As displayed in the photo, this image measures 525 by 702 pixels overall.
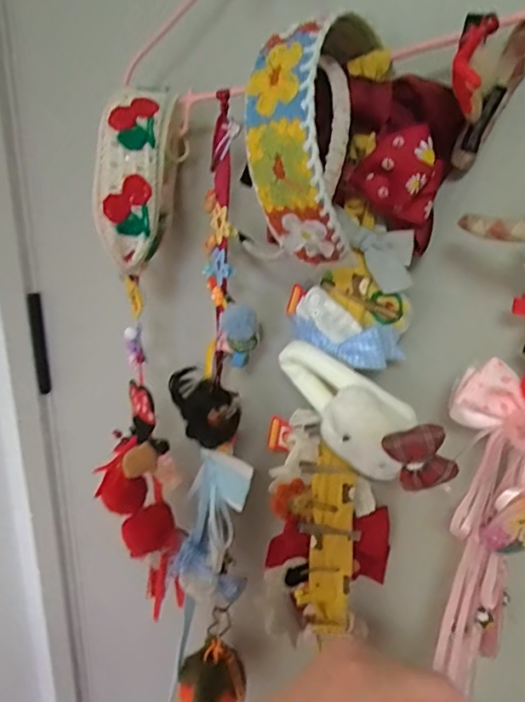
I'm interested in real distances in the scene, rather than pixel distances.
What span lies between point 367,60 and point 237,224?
0.177 m

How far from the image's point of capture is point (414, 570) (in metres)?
0.481

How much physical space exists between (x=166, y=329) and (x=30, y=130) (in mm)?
297

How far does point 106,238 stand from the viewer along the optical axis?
1.373 feet

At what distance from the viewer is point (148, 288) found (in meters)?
0.546

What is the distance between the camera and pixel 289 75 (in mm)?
285

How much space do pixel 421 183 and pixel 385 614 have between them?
376 mm

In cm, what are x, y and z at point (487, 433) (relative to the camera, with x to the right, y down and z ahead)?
(14.5, 5.3, 35.7)

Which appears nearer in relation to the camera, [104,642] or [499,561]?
[499,561]

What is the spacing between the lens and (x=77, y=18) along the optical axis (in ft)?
2.346

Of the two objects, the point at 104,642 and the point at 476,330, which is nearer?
the point at 476,330

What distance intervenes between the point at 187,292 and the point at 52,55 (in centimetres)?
40.1

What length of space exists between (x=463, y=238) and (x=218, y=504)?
12.09 inches

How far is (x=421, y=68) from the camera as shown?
0.360m

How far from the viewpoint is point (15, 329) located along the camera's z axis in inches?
31.94

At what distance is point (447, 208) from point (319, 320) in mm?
116

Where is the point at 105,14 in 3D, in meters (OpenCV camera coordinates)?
(-0.217, -0.466, 0.757)

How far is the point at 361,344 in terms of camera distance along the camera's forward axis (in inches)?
15.20

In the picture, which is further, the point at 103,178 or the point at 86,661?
the point at 86,661

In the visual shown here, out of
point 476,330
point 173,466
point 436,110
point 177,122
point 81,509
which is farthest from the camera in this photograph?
point 81,509

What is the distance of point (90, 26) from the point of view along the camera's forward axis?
741mm

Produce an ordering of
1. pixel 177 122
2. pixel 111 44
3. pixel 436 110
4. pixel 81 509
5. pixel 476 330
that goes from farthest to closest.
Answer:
pixel 81 509, pixel 111 44, pixel 177 122, pixel 476 330, pixel 436 110

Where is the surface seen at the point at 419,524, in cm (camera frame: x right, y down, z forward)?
(13.3, 14.8, 47.0)
